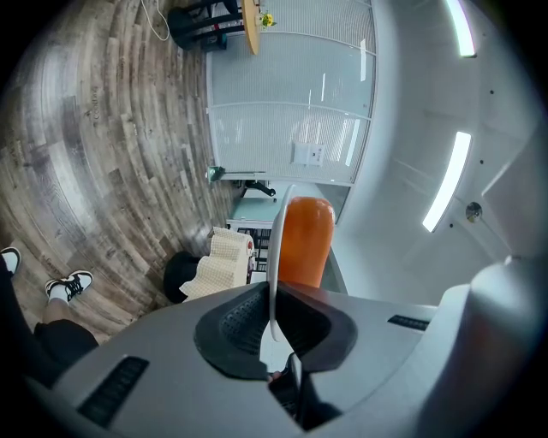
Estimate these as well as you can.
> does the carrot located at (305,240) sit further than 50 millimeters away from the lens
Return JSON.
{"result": true}
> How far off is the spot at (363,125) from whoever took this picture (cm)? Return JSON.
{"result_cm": 131.2}
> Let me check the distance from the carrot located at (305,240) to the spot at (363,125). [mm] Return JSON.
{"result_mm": 2139}
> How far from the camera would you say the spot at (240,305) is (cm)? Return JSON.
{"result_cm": 6.9}
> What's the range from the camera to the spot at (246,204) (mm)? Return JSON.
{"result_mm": 2783}
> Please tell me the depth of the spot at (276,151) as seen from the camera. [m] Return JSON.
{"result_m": 1.625}
